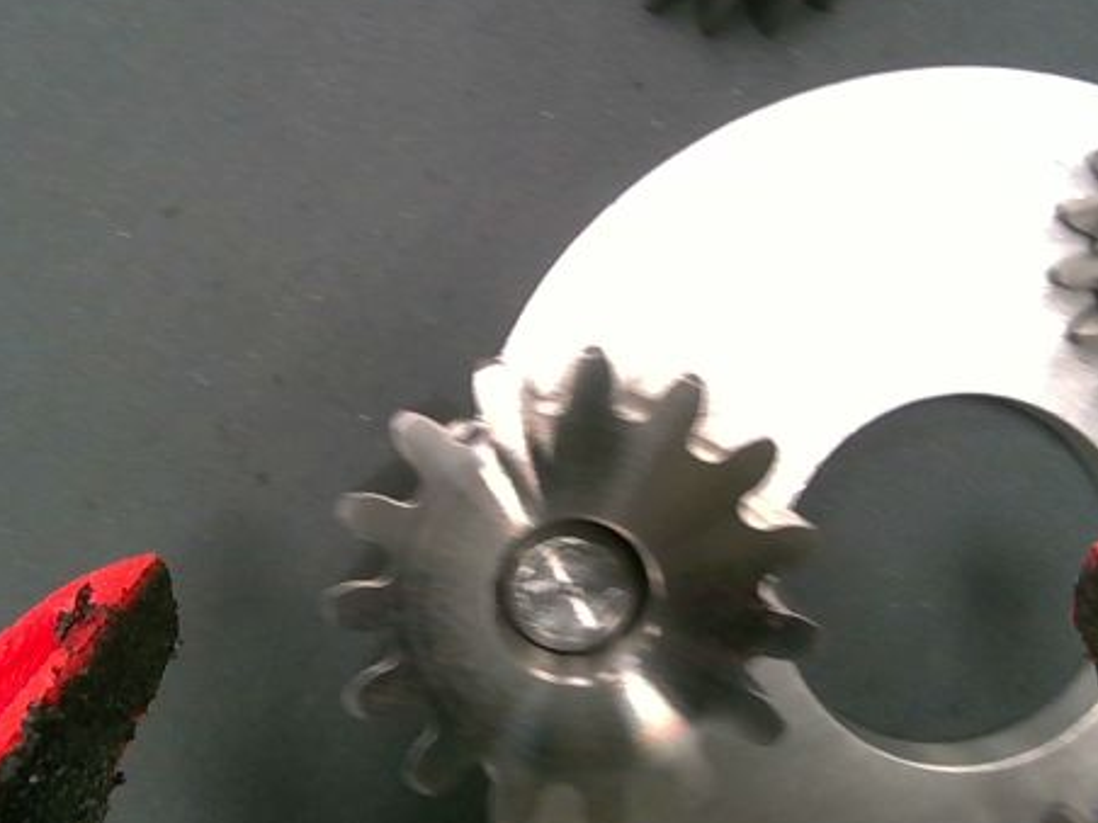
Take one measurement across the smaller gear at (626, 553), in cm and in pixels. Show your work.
Physical span ≈ 4.9 cm
Endpoints: (363, 715), (771, 465)
Apparent span = √((771 − 363)² + (715 − 465)²) = 479 px
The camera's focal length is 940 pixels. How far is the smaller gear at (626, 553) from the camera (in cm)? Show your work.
Depth = focal length × physical span ÷ apparent span = 940 × 4.9 ÷ 479 = 9.6 cm
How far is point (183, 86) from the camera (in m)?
0.131
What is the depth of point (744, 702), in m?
0.096
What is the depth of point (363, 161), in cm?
13.2
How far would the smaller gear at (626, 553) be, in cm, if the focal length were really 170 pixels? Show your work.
Depth = focal length × physical span ÷ apparent span = 170 × 4.9 ÷ 479 = 1.7 cm
